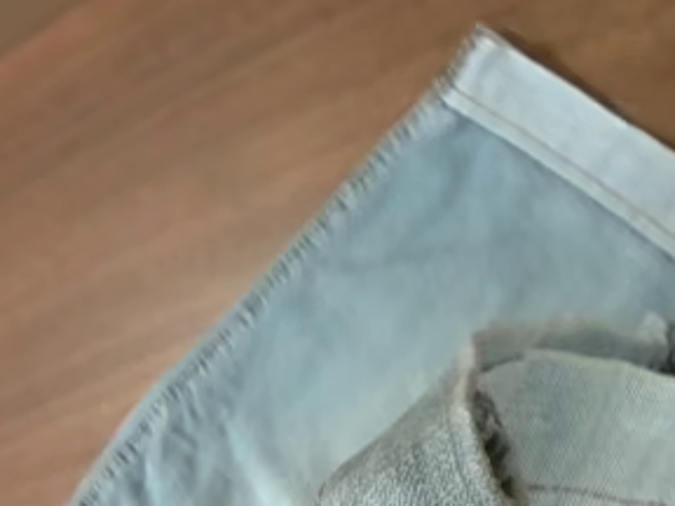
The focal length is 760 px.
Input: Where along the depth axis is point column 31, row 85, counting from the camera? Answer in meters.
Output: ~0.534 m
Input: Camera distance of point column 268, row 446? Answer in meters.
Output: ~0.392 m
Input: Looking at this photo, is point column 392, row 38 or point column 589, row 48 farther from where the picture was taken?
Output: point column 392, row 38
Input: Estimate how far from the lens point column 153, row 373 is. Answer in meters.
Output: ~0.442 m
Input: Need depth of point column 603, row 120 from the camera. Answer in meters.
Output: ~0.315 m
